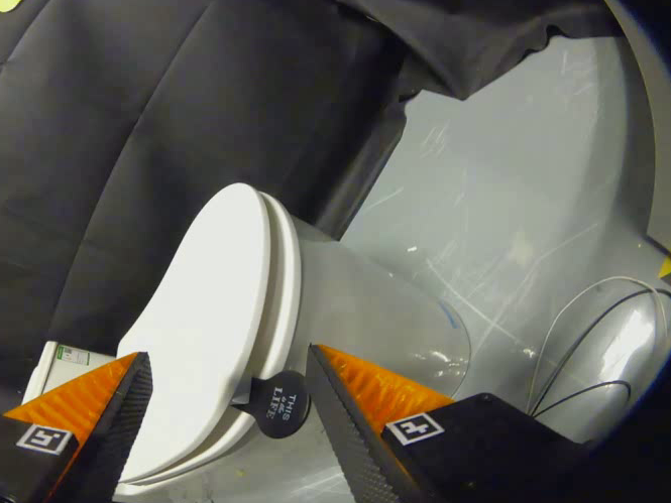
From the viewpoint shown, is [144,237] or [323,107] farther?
[323,107]

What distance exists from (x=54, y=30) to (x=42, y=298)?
0.715m

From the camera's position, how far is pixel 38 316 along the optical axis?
0.550m

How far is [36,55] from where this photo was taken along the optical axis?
0.329 metres

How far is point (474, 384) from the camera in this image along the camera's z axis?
399 mm

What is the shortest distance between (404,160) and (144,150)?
1.796ft

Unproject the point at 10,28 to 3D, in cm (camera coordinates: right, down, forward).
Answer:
(-59.9, -52.7, 25.4)

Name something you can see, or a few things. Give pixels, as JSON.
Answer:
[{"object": "seat", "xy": [287, 288]}, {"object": "floor", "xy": [511, 187]}, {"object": "bowl", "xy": [379, 319]}, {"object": "lid", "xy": [203, 319]}]

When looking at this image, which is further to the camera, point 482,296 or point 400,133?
point 400,133

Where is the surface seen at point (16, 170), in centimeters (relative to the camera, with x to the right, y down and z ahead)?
(-62.1, -17.8, 41.0)

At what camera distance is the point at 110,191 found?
21.18 inches

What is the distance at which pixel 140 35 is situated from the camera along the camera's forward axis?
429 mm

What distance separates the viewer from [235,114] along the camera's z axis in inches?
23.73

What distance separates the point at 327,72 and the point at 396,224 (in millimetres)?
422

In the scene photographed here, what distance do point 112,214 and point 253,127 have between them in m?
0.370

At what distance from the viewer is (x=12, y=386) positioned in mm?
574

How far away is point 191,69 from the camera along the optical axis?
0.515 metres
